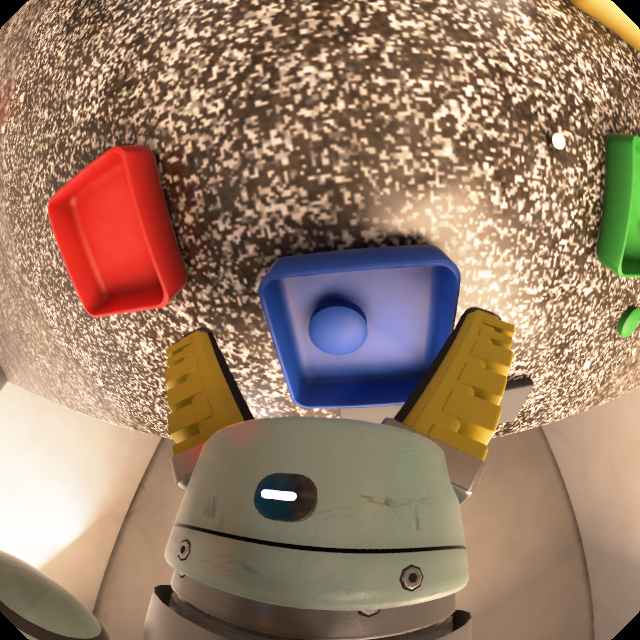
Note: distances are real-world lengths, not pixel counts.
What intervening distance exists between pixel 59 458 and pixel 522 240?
6.680ft

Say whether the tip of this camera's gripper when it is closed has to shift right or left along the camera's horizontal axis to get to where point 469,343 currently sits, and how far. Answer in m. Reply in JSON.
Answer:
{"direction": "right", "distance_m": 0.044}

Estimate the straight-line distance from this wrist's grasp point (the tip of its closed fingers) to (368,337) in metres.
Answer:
0.04

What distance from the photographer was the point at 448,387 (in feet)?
0.22

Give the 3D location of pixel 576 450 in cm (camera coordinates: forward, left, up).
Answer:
(92.0, -162.5, -82.7)

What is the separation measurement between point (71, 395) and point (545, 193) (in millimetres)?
589

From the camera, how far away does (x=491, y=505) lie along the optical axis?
3.506 feet

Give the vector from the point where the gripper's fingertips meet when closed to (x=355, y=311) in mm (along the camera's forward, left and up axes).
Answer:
(13, -11, 16)

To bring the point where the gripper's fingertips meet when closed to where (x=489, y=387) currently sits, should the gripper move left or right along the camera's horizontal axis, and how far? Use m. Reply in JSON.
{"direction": "right", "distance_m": 0.041}

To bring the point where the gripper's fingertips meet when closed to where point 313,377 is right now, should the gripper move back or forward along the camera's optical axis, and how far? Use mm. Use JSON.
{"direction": "forward", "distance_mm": 53}

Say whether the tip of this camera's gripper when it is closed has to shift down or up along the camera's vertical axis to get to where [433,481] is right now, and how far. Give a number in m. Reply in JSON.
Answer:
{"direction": "down", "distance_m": 0.018}

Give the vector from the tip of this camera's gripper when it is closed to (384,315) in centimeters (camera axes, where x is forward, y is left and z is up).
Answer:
(2.3, -2.9, 1.4)

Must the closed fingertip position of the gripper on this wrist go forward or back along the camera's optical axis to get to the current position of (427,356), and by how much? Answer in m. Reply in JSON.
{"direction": "forward", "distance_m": 0.034}

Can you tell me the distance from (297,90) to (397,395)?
0.563ft

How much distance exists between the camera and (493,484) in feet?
3.87

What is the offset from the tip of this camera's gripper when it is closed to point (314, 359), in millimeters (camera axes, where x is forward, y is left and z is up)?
(45, 10, -13)

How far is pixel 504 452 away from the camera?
1.34 m

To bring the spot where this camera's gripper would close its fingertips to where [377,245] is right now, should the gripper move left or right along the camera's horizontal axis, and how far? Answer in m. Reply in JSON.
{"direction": "right", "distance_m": 0.021}

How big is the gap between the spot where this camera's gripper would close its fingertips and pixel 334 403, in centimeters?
5.3

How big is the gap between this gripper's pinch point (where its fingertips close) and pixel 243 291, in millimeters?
63
